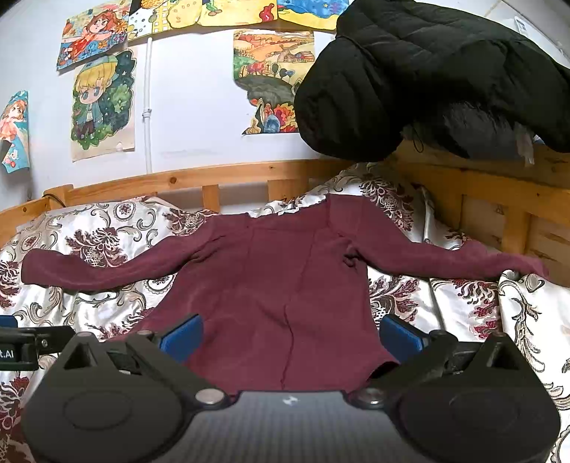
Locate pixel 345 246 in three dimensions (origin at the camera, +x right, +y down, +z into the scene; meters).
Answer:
(0.116, 0.027, 0.521)

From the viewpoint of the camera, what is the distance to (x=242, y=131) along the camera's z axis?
79.9 centimetres

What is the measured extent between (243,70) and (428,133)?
0.579m

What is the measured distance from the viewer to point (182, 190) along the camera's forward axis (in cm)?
76.2

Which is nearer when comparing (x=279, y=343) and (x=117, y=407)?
(x=117, y=407)

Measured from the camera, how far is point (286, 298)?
1.322 feet

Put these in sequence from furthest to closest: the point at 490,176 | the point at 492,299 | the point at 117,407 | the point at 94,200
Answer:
the point at 94,200 > the point at 490,176 > the point at 492,299 > the point at 117,407

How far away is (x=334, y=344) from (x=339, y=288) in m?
0.136

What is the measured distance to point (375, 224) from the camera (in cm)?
53.0

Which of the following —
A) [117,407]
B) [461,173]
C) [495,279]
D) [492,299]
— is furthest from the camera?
[461,173]

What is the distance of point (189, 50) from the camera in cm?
70.1

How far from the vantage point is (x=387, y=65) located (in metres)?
0.430

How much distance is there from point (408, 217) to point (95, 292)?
664 mm

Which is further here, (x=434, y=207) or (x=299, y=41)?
(x=299, y=41)

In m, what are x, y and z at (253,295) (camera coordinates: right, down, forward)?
(-0.049, 0.100, 0.422)

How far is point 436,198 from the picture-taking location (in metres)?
0.582

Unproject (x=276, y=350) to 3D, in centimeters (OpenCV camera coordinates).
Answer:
(-1.1, 14.0, 30.3)

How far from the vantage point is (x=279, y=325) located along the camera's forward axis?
1.139ft

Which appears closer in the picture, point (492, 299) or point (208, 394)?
point (208, 394)

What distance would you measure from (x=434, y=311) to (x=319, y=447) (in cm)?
33.0

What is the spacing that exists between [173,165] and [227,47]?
16.34 inches

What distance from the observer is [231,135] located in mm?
797

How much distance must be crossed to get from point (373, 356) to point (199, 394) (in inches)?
9.81
